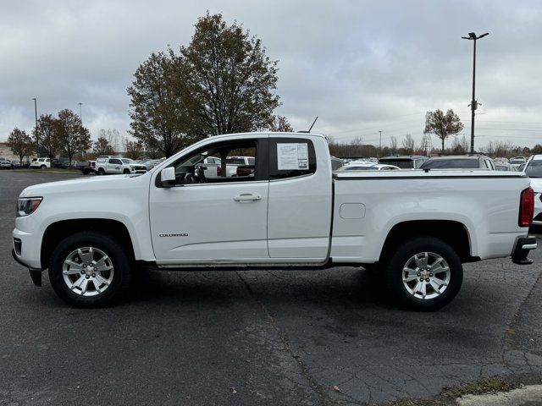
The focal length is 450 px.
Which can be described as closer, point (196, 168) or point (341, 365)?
point (341, 365)

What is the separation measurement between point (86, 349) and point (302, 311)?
2.27m

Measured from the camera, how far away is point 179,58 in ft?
86.5

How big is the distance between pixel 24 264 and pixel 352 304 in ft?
12.4

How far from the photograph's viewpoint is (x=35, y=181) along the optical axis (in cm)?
3008

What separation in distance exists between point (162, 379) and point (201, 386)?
338 millimetres

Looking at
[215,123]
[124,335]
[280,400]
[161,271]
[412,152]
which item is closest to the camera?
[280,400]

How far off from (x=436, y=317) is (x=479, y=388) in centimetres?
153

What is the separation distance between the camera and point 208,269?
5070 millimetres

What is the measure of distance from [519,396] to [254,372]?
1990 mm

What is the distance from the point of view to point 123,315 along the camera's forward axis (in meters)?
4.90

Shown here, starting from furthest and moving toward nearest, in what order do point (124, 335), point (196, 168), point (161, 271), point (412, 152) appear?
point (412, 152)
point (161, 271)
point (196, 168)
point (124, 335)

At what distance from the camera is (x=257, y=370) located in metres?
3.68

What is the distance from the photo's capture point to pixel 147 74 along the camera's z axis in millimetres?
39656

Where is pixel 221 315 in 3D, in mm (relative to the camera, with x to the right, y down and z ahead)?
(-539, 1230, 4922)

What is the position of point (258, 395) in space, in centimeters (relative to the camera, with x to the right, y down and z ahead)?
(-9, 141, 330)

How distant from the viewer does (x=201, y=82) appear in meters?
23.9

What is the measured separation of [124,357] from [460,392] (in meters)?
2.72

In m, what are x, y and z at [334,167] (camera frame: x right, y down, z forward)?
(1.15, -0.65, 8.12)

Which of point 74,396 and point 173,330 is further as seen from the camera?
point 173,330

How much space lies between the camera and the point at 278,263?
5031 mm

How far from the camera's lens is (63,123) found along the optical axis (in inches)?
2383

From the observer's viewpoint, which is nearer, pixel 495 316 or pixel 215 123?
pixel 495 316
